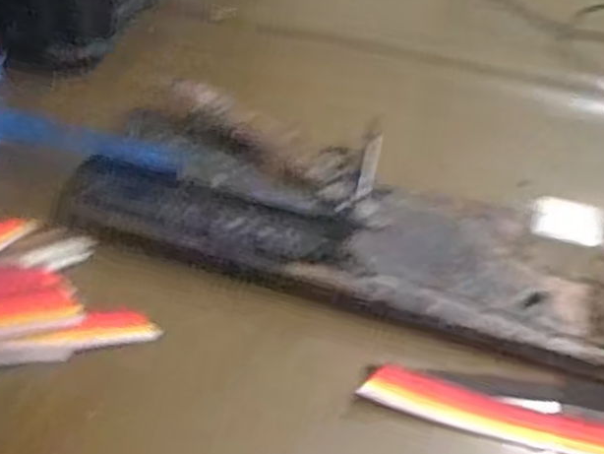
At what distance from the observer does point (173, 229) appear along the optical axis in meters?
0.613

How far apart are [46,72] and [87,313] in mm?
382

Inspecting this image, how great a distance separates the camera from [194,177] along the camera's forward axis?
0.627 meters

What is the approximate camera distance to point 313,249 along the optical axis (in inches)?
23.54

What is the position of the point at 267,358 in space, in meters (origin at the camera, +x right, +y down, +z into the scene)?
(-0.028, 0.100, 0.558)

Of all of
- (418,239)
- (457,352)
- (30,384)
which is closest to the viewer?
(30,384)

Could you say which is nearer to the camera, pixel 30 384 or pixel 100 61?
pixel 30 384

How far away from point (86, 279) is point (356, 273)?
8.63 inches

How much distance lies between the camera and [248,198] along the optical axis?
0.617 m

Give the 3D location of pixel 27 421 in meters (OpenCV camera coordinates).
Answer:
(-0.196, 0.139, 0.496)

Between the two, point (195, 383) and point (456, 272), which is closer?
point (195, 383)

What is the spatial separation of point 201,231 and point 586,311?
300 millimetres

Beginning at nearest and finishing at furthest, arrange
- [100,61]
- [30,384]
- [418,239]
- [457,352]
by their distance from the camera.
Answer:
[30,384], [457,352], [418,239], [100,61]

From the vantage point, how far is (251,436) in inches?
20.48

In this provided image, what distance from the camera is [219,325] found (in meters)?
0.576

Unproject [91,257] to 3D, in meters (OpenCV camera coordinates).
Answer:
(-0.181, 0.026, 0.608)

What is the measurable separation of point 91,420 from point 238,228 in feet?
0.642

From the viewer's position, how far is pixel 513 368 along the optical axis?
0.570 m

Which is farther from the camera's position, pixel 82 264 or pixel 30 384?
pixel 82 264

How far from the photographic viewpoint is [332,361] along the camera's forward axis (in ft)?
1.826

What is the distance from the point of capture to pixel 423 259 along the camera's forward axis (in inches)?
24.30

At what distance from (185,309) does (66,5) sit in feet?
1.423

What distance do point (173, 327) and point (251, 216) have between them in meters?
0.114
